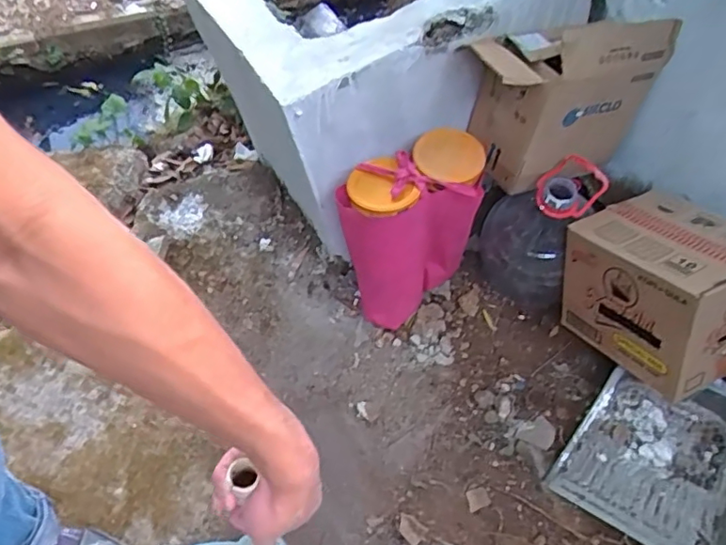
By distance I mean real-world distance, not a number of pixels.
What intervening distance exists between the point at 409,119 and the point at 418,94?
0.220 feet

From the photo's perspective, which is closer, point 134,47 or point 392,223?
point 392,223

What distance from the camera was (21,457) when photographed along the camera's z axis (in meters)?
1.000

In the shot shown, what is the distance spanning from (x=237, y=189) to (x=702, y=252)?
1029 millimetres

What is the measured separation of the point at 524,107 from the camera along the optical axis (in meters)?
1.077

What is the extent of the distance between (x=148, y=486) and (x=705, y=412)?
1.054 metres

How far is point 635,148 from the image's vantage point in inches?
47.10

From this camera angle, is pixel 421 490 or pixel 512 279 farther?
pixel 512 279

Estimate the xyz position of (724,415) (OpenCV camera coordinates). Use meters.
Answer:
(0.707, 0.280, 1.136)

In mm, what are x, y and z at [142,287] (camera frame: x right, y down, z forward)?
(-105, 7, 278)

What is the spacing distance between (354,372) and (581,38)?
76.8cm

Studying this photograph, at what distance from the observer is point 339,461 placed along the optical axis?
1.087 meters

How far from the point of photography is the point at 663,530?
103.6cm

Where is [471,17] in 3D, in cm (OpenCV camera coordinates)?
(19.5, -45.9, 104.4)

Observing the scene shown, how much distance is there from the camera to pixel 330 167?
1087mm

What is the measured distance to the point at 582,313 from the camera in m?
1.141

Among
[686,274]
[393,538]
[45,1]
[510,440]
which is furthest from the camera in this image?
[45,1]

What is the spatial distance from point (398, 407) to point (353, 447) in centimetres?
12.8

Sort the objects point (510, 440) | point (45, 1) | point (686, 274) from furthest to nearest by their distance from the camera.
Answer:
point (45, 1)
point (510, 440)
point (686, 274)

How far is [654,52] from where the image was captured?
3.483 feet

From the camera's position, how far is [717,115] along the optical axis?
41.40 inches

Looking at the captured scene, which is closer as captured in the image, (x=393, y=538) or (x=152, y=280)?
(x=152, y=280)

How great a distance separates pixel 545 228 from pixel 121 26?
5.886 ft
